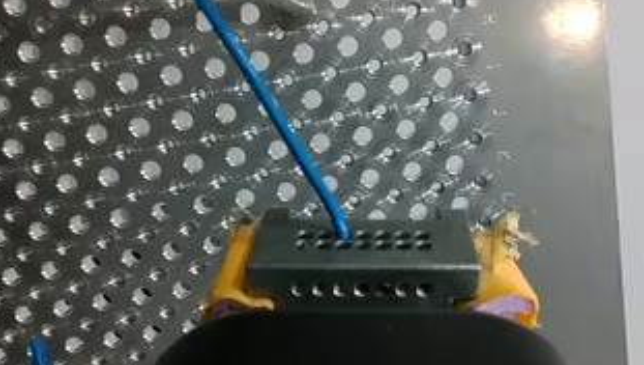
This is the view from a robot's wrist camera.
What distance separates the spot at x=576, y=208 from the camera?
12.3 in
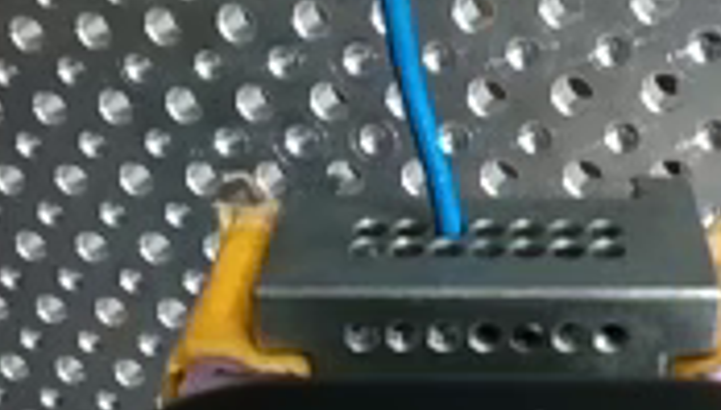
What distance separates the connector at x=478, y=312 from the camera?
4.4 in
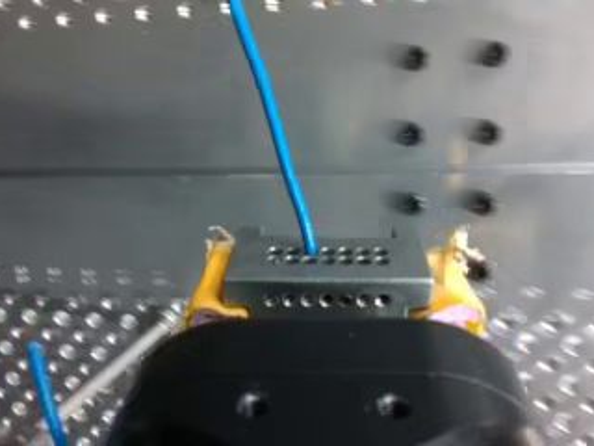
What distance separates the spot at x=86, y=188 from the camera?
11.2 in
